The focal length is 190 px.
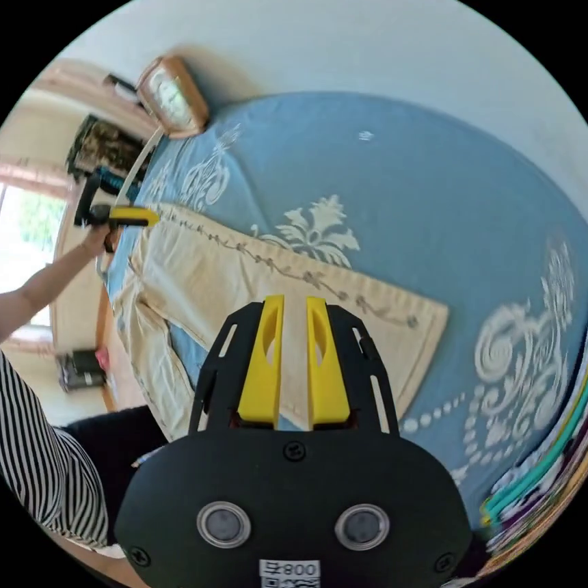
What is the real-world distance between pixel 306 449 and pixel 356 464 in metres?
0.015

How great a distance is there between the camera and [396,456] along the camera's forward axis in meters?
0.039

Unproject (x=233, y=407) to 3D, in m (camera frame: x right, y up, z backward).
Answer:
(-0.022, -0.040, -0.059)

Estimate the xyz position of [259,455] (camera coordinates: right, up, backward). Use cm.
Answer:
(-1.0, -4.4, -4.1)

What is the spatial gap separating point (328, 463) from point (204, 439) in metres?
0.037

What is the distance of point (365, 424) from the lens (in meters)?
0.054

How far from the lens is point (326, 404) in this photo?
6.1 cm

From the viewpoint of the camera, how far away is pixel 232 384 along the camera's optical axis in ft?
0.220

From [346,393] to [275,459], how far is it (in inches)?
1.41

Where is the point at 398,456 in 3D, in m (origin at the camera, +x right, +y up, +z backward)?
(0.031, -0.047, -0.039)

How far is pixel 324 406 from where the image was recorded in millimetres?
61

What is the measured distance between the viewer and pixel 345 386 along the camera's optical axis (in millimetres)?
67

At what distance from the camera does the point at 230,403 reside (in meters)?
0.061

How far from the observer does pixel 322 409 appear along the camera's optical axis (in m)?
0.060

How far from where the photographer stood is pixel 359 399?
6.2 cm
